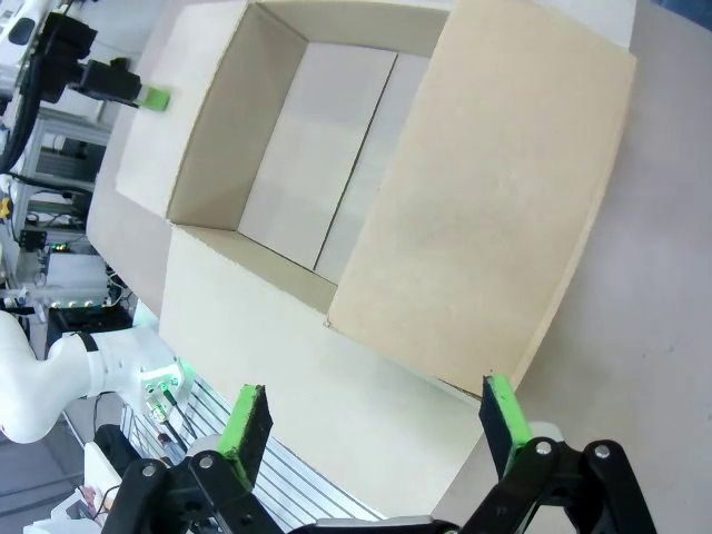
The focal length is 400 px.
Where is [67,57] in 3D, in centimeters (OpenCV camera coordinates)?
(-28.8, -21.4, 27.8)

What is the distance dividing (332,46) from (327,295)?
0.280 meters

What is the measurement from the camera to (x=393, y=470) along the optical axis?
0.274 m

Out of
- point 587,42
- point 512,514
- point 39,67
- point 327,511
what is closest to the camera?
point 512,514

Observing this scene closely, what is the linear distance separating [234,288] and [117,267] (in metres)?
0.410

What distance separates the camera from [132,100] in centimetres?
32.8

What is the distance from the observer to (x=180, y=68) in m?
0.360

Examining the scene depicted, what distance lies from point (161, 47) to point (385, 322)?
658 millimetres

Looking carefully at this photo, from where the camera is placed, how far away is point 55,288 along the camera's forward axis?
1830 mm

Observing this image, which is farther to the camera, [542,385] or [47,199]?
[47,199]

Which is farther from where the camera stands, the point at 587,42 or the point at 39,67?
the point at 39,67

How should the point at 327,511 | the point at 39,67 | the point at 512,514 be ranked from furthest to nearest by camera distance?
the point at 327,511, the point at 39,67, the point at 512,514

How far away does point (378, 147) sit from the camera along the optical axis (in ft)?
1.245

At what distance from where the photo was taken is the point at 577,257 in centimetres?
20.8

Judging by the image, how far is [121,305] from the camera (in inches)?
80.62

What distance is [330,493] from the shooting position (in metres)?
0.549

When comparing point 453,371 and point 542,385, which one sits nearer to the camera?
point 453,371

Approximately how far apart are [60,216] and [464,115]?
2453mm

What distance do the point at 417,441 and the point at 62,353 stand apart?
57.8cm

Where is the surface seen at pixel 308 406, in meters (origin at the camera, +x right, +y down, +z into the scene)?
(-0.042, 0.104, 0.308)

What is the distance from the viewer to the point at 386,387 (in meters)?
0.271

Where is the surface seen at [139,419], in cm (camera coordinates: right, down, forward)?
(-51.5, 33.5, 80.0)

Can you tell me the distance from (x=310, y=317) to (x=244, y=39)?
27.6 cm
